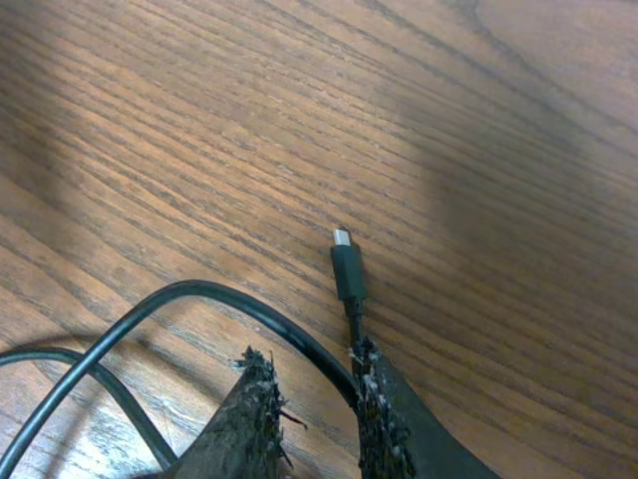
**Would lining up on the black USB plug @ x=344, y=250 mean heading right?**
Yes.

**Going 130 mm along the direction the fingers point: short of the black USB plug still?**
No.

